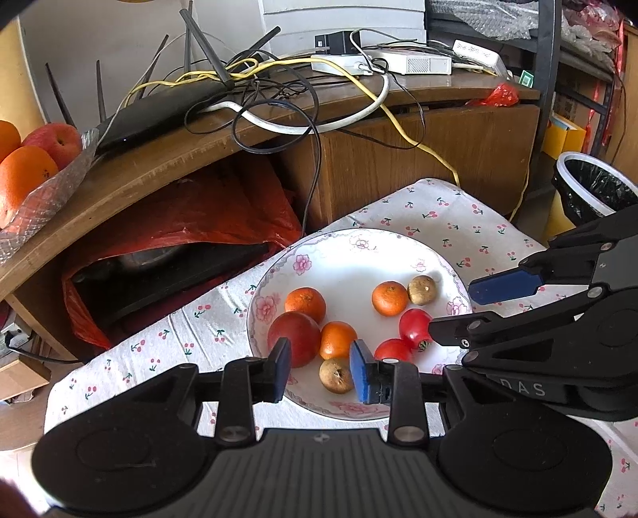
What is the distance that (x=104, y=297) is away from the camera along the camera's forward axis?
326 mm

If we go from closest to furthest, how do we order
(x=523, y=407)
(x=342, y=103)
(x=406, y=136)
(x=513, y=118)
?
(x=523, y=407), (x=342, y=103), (x=406, y=136), (x=513, y=118)

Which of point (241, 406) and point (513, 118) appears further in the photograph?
point (513, 118)

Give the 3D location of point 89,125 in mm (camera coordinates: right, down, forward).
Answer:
(-386, -253, 338)

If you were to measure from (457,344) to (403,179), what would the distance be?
267mm

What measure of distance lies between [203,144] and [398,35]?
588mm

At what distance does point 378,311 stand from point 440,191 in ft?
0.66

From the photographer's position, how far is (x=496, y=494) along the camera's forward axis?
0.118ft

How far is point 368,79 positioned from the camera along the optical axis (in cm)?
35.0

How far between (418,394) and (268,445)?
0.04m

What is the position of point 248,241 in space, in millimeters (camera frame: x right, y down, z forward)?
(-87, -42, 355)

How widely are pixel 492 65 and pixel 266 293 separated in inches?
22.54

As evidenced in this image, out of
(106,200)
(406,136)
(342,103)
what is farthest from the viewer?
(406,136)

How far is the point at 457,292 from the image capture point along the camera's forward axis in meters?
0.23

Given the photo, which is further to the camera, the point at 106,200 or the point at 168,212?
the point at 168,212

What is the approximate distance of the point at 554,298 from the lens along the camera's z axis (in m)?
0.24

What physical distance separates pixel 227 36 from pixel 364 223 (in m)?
0.48

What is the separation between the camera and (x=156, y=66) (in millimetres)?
389

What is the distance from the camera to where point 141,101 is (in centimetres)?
33.3

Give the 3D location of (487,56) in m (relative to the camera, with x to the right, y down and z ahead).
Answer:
(0.314, -0.410, 0.372)

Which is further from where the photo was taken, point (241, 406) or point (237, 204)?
point (237, 204)

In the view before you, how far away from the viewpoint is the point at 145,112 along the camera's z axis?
29.4 centimetres

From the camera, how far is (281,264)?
0.28 meters
